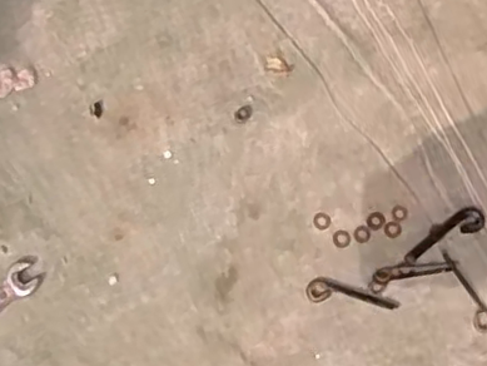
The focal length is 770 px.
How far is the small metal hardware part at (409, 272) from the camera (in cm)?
53.2
